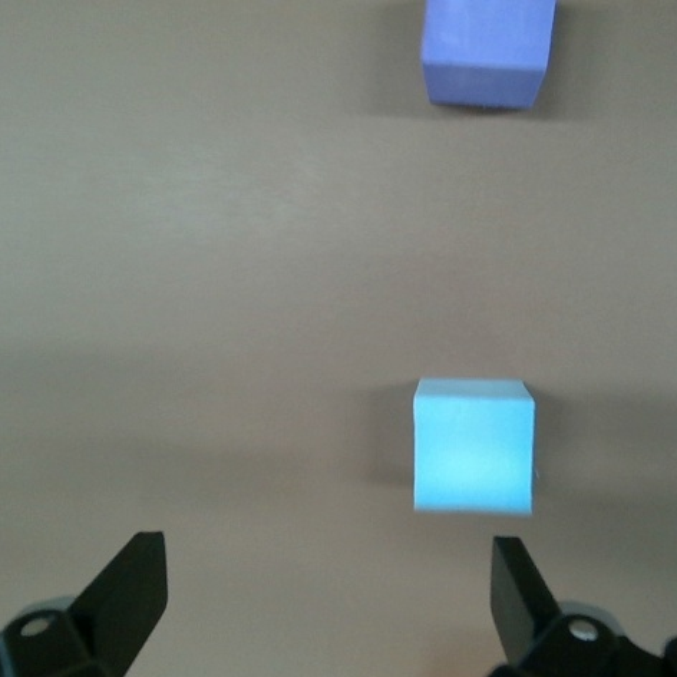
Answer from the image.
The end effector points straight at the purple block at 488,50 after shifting 67 millimeters right and 186 millimeters up.
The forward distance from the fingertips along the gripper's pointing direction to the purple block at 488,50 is 117 millimeters.
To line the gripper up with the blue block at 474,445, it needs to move 65 millimeters right.
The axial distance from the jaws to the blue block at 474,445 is 120 millimeters.
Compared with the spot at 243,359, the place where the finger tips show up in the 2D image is lower.
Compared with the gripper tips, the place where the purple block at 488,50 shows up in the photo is higher.
